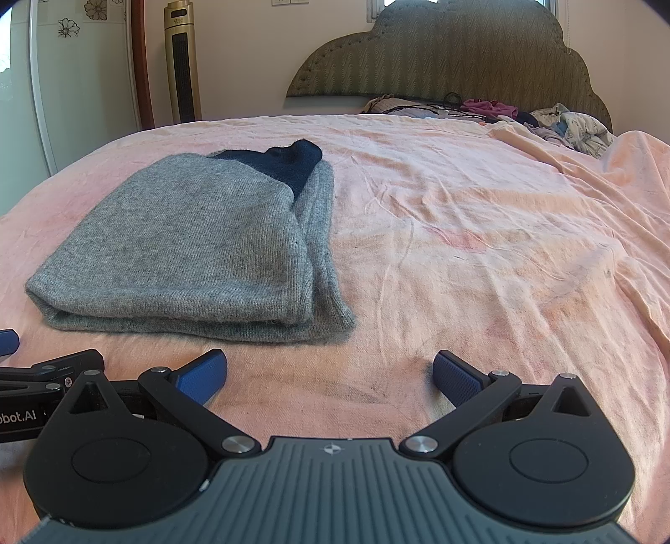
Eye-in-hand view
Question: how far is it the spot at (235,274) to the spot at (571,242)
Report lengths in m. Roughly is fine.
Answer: 0.27 meters.

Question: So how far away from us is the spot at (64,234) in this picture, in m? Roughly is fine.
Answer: 0.26 meters.

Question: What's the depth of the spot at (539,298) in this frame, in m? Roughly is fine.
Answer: 0.17 meters.

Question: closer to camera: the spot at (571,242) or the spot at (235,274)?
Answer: The spot at (235,274).

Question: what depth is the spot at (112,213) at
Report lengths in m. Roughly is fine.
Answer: 0.19 meters.

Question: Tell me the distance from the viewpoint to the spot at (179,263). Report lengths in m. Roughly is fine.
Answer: 0.17 meters.

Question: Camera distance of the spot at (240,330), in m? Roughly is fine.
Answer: 0.15 meters.

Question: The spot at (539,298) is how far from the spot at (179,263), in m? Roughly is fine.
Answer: 0.23 meters.

